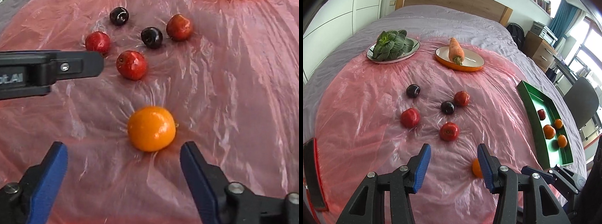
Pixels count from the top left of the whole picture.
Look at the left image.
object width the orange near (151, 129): 41 mm
